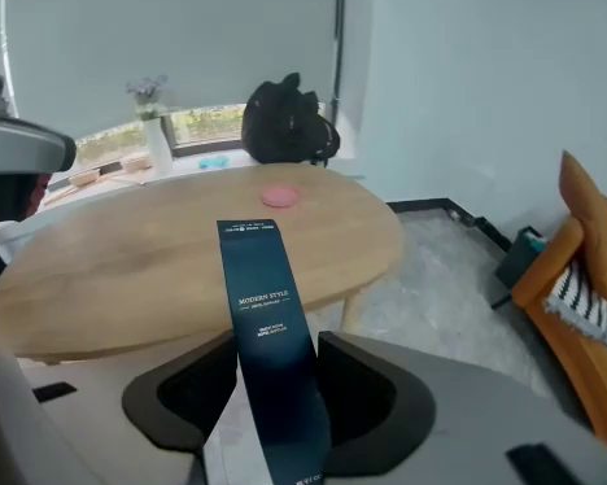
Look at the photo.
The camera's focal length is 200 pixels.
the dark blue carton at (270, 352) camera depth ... 10 centimeters
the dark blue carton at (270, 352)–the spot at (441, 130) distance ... 137 centimeters
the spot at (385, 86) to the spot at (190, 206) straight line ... 93 centimeters
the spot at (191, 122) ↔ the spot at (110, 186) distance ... 53 centimeters
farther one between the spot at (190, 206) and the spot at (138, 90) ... the spot at (138, 90)
